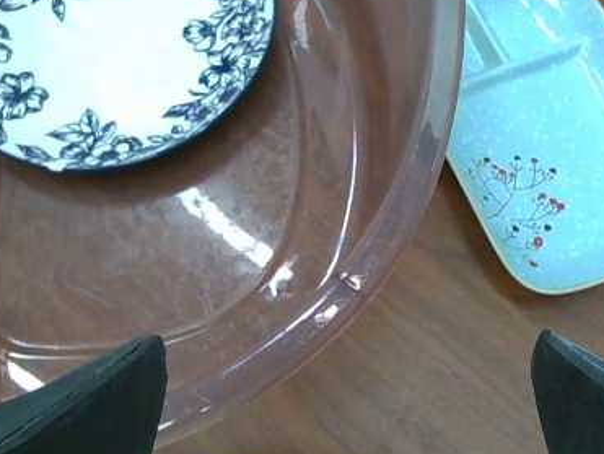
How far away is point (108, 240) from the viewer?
1.280 ft

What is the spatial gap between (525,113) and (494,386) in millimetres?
170

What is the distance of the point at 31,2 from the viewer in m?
0.441

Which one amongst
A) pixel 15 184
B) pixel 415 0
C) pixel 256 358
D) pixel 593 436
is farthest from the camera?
pixel 15 184

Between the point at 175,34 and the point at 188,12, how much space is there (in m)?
0.019

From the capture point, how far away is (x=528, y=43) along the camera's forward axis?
408 millimetres

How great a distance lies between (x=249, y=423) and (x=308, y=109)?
0.641 ft

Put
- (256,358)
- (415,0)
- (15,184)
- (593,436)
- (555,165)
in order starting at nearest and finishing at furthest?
(593,436) → (256,358) → (415,0) → (555,165) → (15,184)

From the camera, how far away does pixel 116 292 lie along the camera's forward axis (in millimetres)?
378

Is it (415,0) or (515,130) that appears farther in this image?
(515,130)

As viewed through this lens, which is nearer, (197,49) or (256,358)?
(256,358)

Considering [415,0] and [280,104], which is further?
[280,104]

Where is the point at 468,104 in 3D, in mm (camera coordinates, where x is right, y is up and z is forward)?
(103, 76, 397)

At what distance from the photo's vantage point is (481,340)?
1.157 feet

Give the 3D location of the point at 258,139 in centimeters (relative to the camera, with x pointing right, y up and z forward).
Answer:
(-2.7, 5.4, 40.7)

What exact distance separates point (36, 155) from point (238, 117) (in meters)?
0.120

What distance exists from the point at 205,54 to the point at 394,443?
0.265 metres

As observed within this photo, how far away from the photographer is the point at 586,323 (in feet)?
1.153

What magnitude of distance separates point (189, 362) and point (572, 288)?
0.703ft

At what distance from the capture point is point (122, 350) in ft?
0.442

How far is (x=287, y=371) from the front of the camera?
200 mm

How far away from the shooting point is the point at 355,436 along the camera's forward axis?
33.9 centimetres

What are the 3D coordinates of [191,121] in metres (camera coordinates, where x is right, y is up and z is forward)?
(-0.066, 0.063, 0.396)
